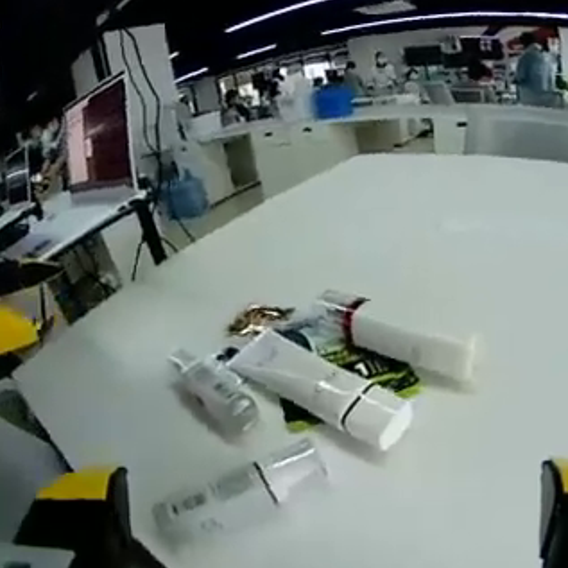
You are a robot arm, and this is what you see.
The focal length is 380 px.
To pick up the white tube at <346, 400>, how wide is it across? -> ~41 millimeters
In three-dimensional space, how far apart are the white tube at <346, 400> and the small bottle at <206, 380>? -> ~129 millimeters
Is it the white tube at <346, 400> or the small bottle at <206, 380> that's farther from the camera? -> The small bottle
